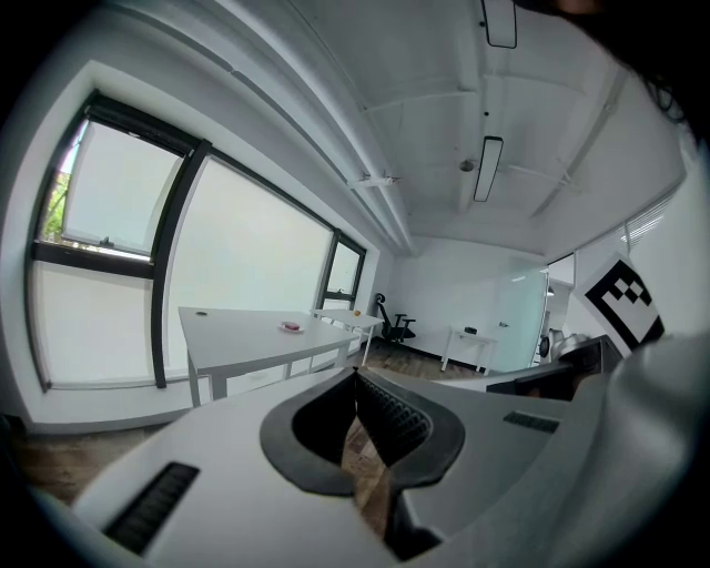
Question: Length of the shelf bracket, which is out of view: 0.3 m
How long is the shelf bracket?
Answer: The shelf bracket is 0.3 m long.

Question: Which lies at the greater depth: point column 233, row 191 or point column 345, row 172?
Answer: point column 345, row 172

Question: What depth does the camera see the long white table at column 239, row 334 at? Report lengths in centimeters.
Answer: about 63 cm

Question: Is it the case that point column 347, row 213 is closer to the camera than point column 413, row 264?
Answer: yes

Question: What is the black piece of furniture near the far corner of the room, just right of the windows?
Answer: It is a black office chair.

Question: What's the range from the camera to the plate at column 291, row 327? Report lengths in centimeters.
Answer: about 88 cm

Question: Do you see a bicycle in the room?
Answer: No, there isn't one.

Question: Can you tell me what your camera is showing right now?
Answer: A wide-angle view past a gripper shows a bright white room with large covered windows, white tables, a wooden-look floor and ceiling lights.

